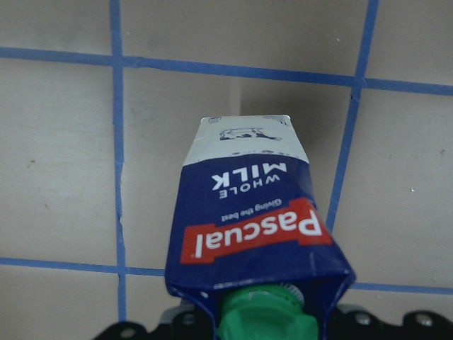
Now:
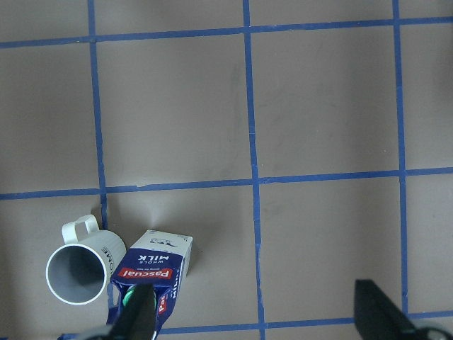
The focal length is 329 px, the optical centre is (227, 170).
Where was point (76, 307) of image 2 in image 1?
out of view
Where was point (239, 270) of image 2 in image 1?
[90, 195]
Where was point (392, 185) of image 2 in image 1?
[338, 100]
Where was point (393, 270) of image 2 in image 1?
hidden
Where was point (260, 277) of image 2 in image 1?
[120, 208]
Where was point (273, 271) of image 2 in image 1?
[140, 203]
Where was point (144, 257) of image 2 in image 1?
moved
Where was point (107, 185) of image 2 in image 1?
out of view
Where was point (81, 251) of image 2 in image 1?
out of view
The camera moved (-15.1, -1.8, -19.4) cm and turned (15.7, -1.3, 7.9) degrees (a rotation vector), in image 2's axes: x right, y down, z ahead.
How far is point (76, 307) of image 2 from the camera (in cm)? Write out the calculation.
Match in image 1: out of view, so can't triangulate
Estimated depth: about 54.1 cm
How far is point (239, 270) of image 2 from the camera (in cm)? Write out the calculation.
Match in image 1: (90, 195)
Lens distortion: small
Corrected for the turn = (90, 195) rotated by (-15.7, 1.3, -7.9) degrees = (101, 309)
Disparity in x = 101 - 239 = -138 px
Pixels from centre = 101 - 227 = -126 px
Depth = (focal length * move right - pixels from centre * move ahead) / disparity = (329 * (-15.1) - (-126) * (-19.4)) / (-138) = (-4967.9 - 2444.4) / (-138) = -7412.3 / (-138) = 53.7 cm
